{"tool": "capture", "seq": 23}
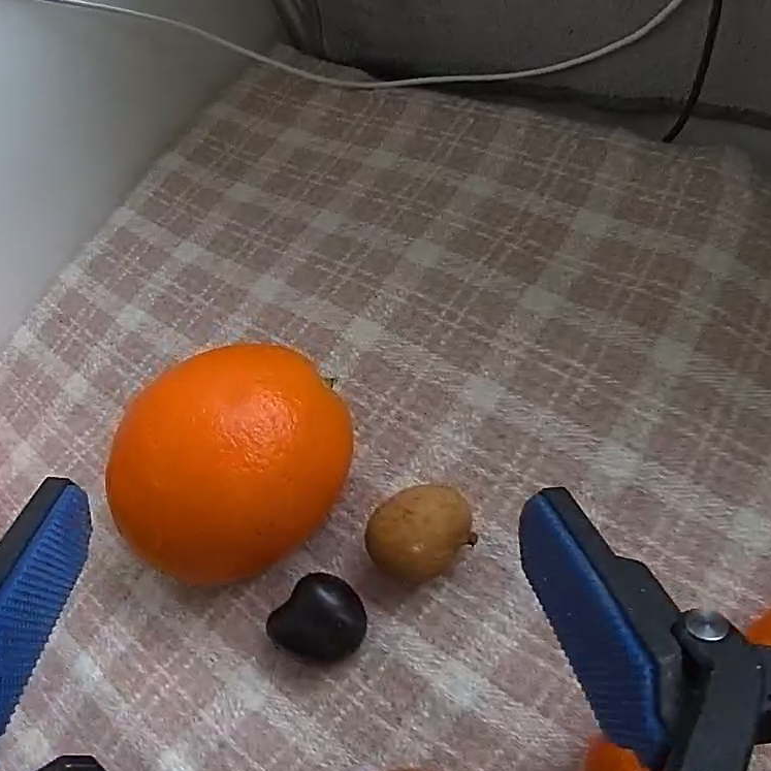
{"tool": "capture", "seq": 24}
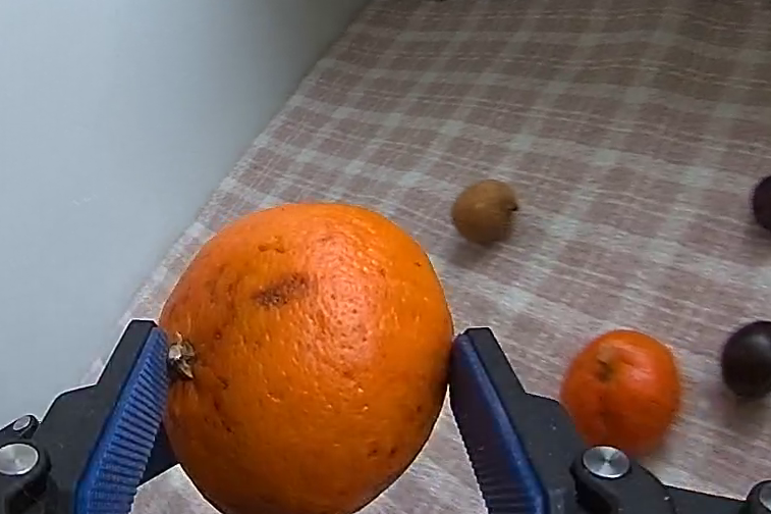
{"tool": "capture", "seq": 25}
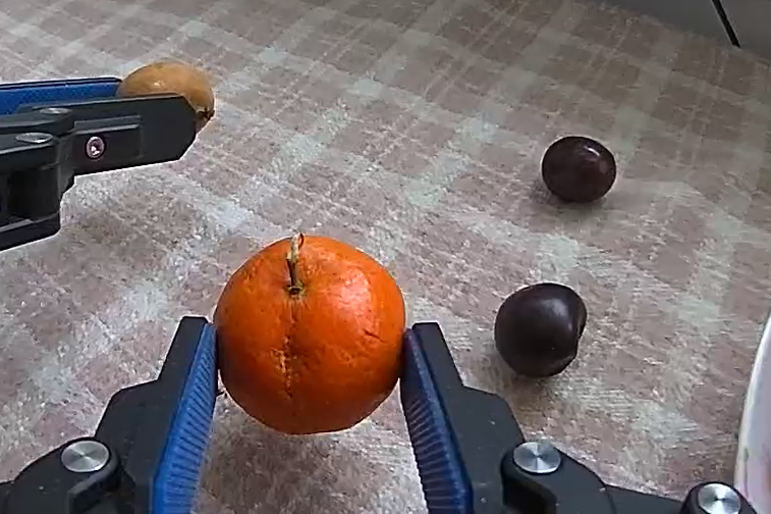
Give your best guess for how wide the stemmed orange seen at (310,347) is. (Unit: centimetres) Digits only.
3.6
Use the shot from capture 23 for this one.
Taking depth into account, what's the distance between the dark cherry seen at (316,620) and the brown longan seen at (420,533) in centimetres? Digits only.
3.7
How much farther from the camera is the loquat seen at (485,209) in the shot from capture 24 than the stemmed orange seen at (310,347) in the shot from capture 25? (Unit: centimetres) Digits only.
16.6
